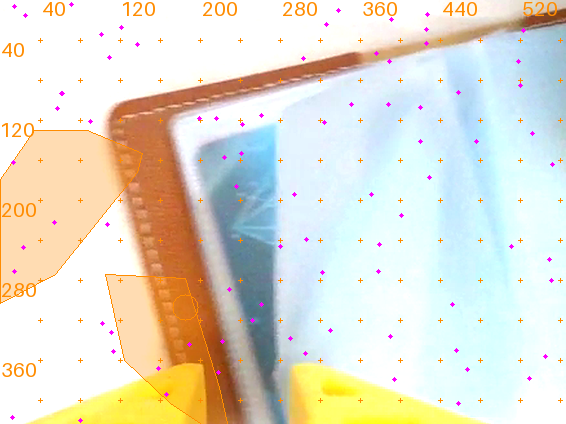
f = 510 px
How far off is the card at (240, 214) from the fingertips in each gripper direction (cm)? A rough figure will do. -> Left 0 centimetres, then up 2 centimetres, then forward 3 centimetres.
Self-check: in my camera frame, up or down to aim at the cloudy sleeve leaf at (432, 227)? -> Up.
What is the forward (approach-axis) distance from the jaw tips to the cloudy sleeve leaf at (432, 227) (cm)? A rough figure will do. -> Around 4 centimetres.
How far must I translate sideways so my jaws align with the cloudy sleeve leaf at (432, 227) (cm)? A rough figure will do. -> Right 4 centimetres.
